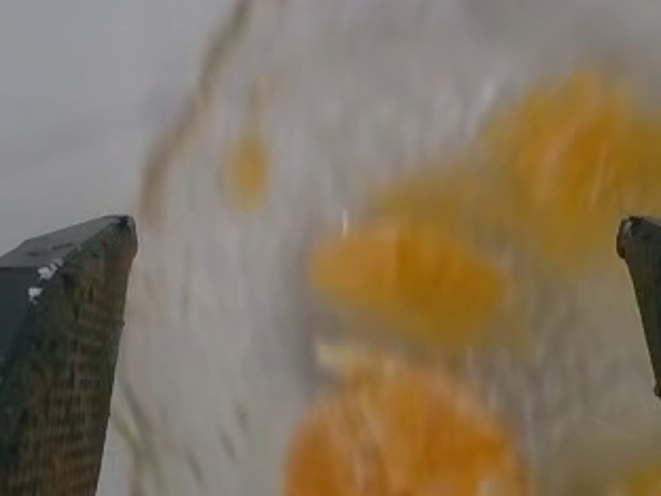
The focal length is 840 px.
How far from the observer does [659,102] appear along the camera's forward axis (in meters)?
0.208

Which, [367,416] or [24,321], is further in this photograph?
[367,416]

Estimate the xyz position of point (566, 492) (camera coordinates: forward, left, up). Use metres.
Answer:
(0.182, -0.049, -0.051)

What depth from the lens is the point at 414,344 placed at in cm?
19.7

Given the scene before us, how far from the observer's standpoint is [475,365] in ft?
0.634

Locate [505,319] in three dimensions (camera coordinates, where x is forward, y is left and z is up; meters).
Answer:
(0.195, -0.039, -0.016)

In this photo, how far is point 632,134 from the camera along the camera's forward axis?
0.206m

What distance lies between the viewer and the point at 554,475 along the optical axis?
184 mm

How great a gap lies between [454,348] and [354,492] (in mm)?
40

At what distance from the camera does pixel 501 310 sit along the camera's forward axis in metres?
0.195

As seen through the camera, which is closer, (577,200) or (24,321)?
(24,321)

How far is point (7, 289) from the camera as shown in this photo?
0.073 meters

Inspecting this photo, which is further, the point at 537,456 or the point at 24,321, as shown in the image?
the point at 537,456

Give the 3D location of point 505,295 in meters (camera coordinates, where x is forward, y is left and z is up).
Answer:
(0.196, -0.040, -0.011)

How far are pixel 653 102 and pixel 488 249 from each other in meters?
0.058

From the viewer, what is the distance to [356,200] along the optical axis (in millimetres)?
209

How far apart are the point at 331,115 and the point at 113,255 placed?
0.132 meters

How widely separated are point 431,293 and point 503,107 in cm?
5.4

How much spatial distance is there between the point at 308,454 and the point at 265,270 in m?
0.049

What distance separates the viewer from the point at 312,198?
21.6cm
